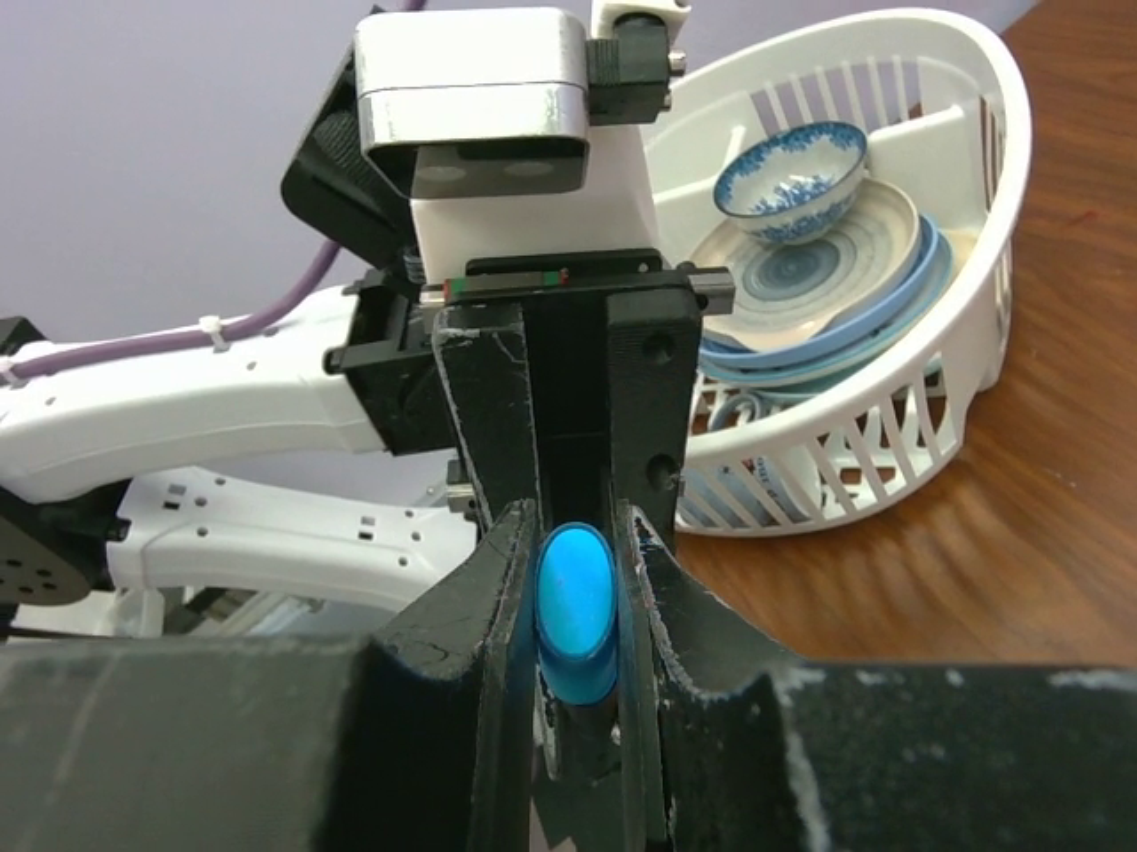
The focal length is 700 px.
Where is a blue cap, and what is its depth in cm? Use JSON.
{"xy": [574, 567], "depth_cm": 12.3}
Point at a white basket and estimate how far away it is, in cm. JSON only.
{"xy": [930, 80], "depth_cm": 50.4}
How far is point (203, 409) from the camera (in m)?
0.29
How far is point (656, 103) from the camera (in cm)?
13.4
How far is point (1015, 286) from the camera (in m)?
0.51
